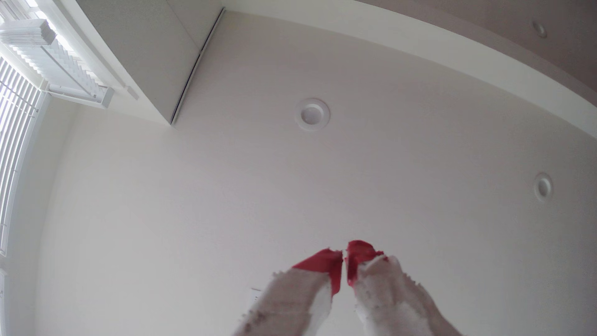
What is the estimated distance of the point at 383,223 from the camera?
67.3 cm
